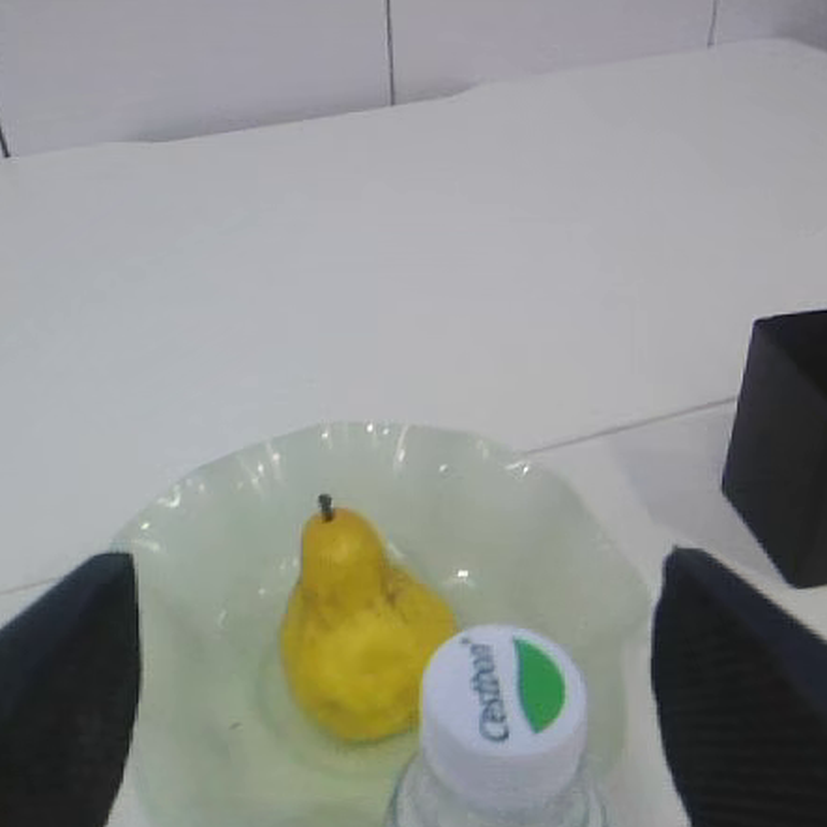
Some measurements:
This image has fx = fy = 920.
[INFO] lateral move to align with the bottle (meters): right by 0.019
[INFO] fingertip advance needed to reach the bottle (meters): 0.033
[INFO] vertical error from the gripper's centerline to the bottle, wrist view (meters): down by 0.055
